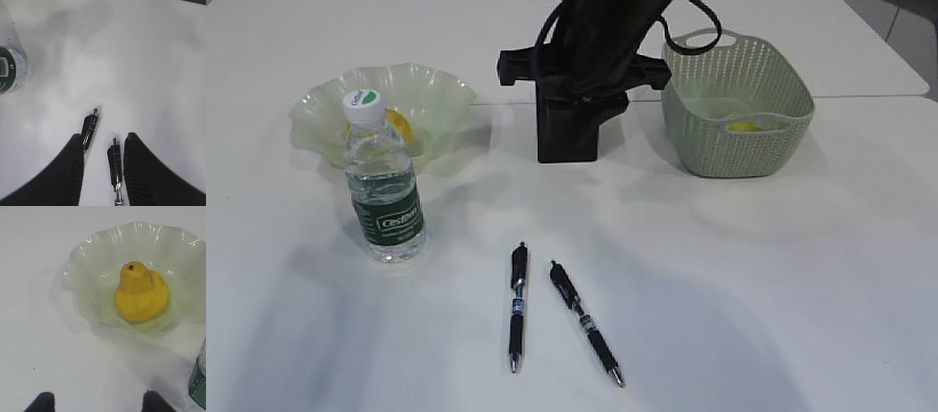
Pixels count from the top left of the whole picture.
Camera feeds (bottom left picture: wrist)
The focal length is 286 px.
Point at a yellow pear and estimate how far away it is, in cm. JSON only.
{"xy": [141, 293], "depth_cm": 36.4}
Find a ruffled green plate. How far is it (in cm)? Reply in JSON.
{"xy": [80, 259], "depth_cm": 43.5}
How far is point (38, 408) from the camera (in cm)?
10.1
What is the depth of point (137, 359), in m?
0.375
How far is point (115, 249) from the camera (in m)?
0.460
